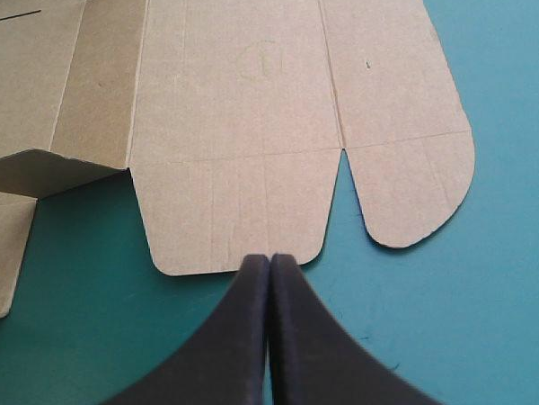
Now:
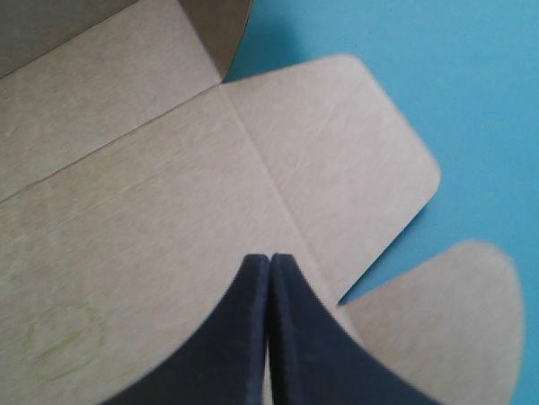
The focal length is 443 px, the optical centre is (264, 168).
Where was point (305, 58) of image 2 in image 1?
hidden
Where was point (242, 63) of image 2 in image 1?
hidden
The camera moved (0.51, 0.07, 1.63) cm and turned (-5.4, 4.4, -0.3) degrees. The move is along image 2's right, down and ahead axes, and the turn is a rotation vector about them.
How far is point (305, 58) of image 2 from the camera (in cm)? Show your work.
Match in image 1: hidden, so can't triangulate
Estimated depth: about 36.8 cm
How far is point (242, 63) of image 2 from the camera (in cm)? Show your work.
Match in image 1: hidden, so can't triangulate
Estimated depth: about 37.3 cm
